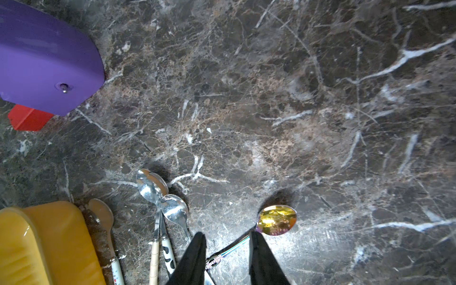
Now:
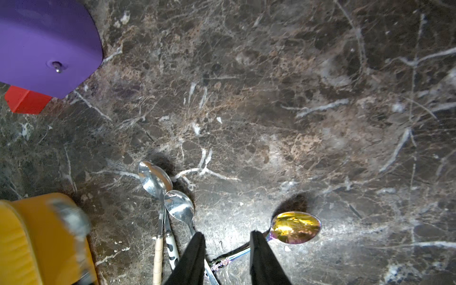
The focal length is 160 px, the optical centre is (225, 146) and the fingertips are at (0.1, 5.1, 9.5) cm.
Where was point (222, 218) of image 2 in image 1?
[214, 218]
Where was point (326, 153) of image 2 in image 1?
[298, 154]
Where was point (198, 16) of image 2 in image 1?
[189, 46]
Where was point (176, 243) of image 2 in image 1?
[171, 246]
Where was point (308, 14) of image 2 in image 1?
[277, 45]
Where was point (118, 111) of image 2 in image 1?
[117, 126]
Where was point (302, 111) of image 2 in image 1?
[277, 120]
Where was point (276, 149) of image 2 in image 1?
[258, 153]
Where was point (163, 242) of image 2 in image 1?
[159, 246]
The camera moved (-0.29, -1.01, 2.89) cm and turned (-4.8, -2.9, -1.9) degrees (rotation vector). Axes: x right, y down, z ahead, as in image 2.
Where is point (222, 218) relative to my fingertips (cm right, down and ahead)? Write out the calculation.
Match in image 1: (214, 218)
Lens distortion: small
With the camera's turn undone = (214, 218) rotated by (4.8, 2.9, 1.9) degrees = (220, 202)
Shift in y = 202 - 218 = -16 px
Pixels from centre = 202 - 146 = 56 px
Depth = (focal length · move down - pixels from centre · move ahead) / shift = (160 · (-1.01) - 56 · 2.89) / (-16) = (-161.6 - 161.84) / (-16) = -323.44 / (-16) = 20.2 cm
Right of the camera ≈ -0.4 cm
Down from the camera ≈ 8.6 cm
Offset = (right, down, depth) - fingertips = (-0.4, 8.6, 20.2) - (0.1, 5.1, 9.5) = (-0.5, 3.5, 10.7) cm
Between the fingers? no
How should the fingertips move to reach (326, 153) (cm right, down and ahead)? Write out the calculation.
Match in image 1: (298, 154)
Lens distortion: small
With the camera's turn undone = (298, 154) rotated by (4.8, 2.9, 1.9) degrees = (308, 143)
Shift in x = 308 - 326 = -18 px
Pixels from centre = 308 - 225 = 83 px
Depth = (focal length · move right - pixels from centre · move ahead) / shift = (160 · (-0.29) - 83 · 2.89) / (-18) = (-46.4 - 239.87) / (-18) = -286.27 / (-18) = 15.9 cm
Right of the camera = (x - centre x) · depth / focal length = (326 - 225) · 15.9 / 160 = 10.0 cm
Down from the camera = (y - centre y) · depth / focal length = (153 - 146) · 15.9 / 160 = 0.7 cm
Offset = (right, down, depth) - fingertips = (10.0, 0.7, 15.9) - (0.1, 5.1, 9.5) = (9.9, -4.4, 6.4) cm
Between the fingers? no
